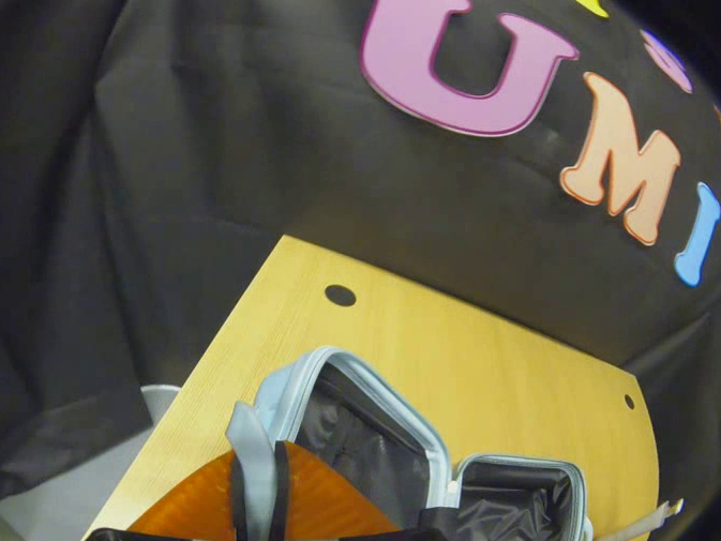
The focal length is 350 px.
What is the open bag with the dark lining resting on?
The open bag is resting on a light wooden table.
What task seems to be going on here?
The gripper seems to be handling an open zippered bag, perhaps to pack, unpack or close it.
Depth to the wooden table at (493, 375), please.
~50.2 centimetres.
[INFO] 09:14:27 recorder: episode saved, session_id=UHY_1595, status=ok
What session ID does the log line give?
The log line gives the session ID UHY_1595.
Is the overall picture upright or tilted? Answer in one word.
Tilted
